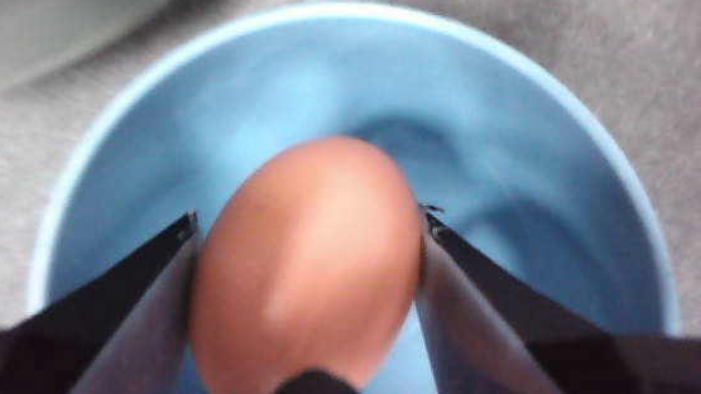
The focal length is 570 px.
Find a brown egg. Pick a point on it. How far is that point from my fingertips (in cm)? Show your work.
Where the fingertips would meet: pixel (306, 225), depth ≈ 13.4 cm
Brown egg: pixel (310, 268), depth ≈ 9.9 cm
Ahead = object depth - fingertip depth = 9.9 - 13.4 = -3.5 cm
Right of the fingertips ≈ 0.1 cm
Down from the fingertips ≈ 0.1 cm
Total distance = √(ahead² + right² + down²) = √((-3.5)² + 0.1² + 0.1²) = 3.5 cm
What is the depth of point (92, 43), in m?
0.14
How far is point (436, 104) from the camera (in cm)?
13.1
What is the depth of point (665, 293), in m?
0.10
